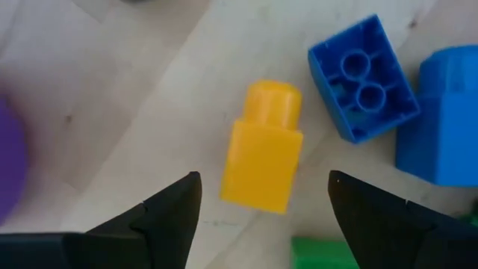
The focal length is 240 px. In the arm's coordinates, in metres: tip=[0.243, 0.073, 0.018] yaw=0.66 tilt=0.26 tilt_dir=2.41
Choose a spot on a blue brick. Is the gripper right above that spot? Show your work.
Blue brick: pixel (437, 138)
Spot straight below the gripper: (263, 179)
Gap right in the picture ≈ 0.075 m
Gap up in the picture ≈ 0.019 m
Picture right, in the arm's axes = (cos(yaw), sin(yaw)) = (cos(0.66), sin(0.66)) = (0.790, 0.613)
Picture up, in the arm's axes = (-sin(yaw), cos(yaw)) = (-0.613, 0.790)
Move = gap right · picture right + gap up · picture up = 0.075 · (0.790, 0.613) + 0.019 · (-0.613, 0.790) = (0.048, 0.061) m
Goal = tip + move = (0.243, 0.073) + (0.048, 0.061) = (0.291, 0.134) m
Distance to move = √(0.048² + 0.061²) = 0.078 m
Lined up (within 0.02 m)? 0.078 ≥ 0.02, so no
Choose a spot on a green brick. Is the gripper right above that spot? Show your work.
Green brick: pixel (317, 254)
Spot straight below the gripper: (263, 179)
Gap right in the picture ≈ 0.029 m
Gap up in the picture ≈ -0.043 m
Picture right, in the arm's axes = (cos(yaw), sin(yaw)) = (cos(0.66), sin(0.66)) = (0.790, 0.613)
Picture up, in the arm's axes = (-sin(yaw), cos(yaw)) = (-0.613, 0.790)
Move = gap right · picture right + gap up · picture up = 0.029 · (0.790, 0.613) + (-0.043) · (-0.613, 0.790) = (0.049, -0.016) m
Goal = tip + move = (0.243, 0.073) + (0.049, -0.016) = (0.292, 0.057) m
Distance to move = √(0.049² + (-0.016)²) = 0.052 m
Lined up (within 0.02 m)? 0.052 ≥ 0.02, so no
